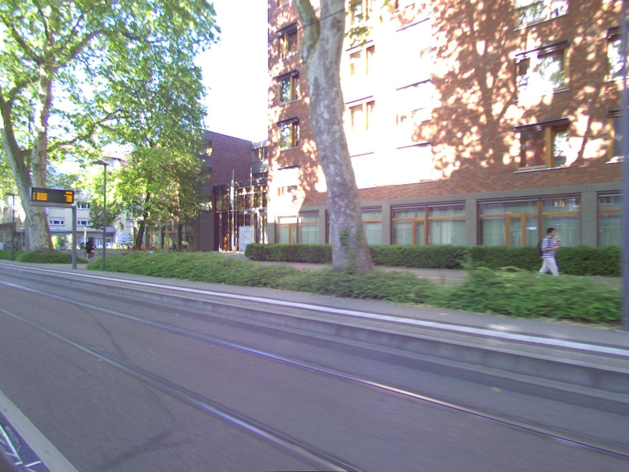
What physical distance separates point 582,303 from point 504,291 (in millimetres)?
1079

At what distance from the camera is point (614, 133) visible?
1483 cm

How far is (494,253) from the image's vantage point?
51.5 ft

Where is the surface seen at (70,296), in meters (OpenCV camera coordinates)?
(-6.90, 1.66, 11.05)

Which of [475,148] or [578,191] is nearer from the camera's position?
[578,191]

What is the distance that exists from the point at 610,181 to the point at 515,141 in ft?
12.6

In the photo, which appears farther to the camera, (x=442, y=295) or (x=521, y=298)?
(x=442, y=295)

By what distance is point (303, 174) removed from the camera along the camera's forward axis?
24963 mm

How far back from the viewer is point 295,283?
31.5ft

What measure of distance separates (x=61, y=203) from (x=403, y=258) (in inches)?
619

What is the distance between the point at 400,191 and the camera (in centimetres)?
2051

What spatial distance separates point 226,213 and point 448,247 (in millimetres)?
33392

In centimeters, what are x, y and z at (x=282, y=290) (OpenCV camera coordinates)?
(-80, 132, 965)

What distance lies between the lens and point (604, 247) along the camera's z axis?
13901mm

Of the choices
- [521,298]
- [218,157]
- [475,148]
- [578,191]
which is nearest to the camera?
[521,298]

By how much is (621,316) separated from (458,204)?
1361 centimetres

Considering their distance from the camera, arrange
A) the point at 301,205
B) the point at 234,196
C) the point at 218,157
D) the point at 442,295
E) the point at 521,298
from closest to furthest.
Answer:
1. the point at 521,298
2. the point at 442,295
3. the point at 301,205
4. the point at 234,196
5. the point at 218,157

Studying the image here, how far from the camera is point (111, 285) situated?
1080cm

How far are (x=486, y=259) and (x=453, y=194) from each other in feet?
13.0

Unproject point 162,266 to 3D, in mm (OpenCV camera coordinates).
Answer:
(-5316, 1043, 13654)

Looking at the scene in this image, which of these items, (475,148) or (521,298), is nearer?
(521,298)

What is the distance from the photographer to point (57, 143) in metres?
27.1

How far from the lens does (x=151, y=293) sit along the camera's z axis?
29.8 feet
